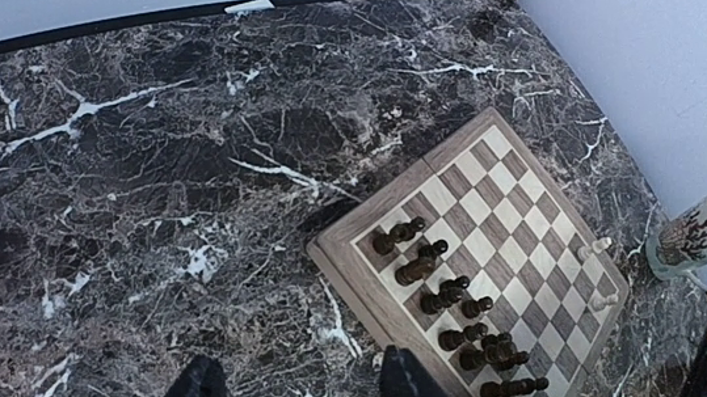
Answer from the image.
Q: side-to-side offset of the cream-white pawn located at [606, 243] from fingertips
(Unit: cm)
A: For the cream-white pawn located at [606, 243]: 32.3 cm right.
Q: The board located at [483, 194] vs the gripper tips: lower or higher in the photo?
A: In the photo, the board located at [483, 194] appears higher than the gripper tips.
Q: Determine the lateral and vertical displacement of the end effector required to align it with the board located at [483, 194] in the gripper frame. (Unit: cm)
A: To line the gripper up with the board located at [483, 194] in its own frame, it should move 18.3 cm right and 13.5 cm down.
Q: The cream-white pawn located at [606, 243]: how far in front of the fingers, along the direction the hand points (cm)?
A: That'd be 24.2 cm.
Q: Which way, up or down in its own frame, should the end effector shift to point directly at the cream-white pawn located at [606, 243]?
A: For pointing at the cream-white pawn located at [606, 243], the required vertical shift in the gripper's own frame is down.
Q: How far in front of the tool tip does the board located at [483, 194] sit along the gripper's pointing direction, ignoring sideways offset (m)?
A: That'd be 0.293 m.
